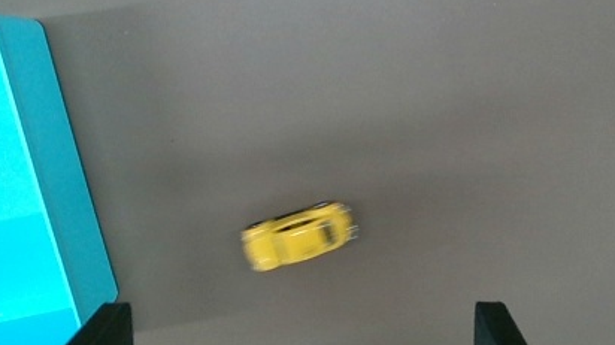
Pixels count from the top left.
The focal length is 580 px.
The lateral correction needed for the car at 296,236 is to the left.
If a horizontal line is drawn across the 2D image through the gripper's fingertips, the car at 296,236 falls above it.
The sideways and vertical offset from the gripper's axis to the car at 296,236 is 1.4 inches left and 4.4 inches down.
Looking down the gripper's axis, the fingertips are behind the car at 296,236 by 15.4 inches.
